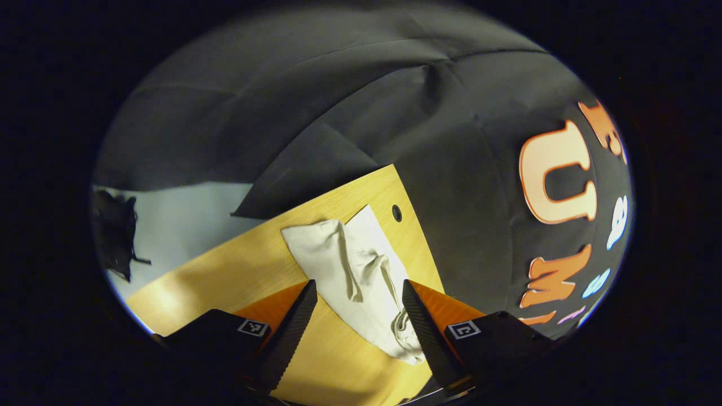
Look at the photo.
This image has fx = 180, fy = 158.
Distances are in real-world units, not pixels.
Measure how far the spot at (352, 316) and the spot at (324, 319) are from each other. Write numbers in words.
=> Five centimetres
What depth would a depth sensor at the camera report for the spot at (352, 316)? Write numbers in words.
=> Twenty-six centimetres
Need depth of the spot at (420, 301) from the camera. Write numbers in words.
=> Ten centimetres
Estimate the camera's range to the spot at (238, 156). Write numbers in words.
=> Forty-four centimetres
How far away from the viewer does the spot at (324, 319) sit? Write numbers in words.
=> Twenty-four centimetres
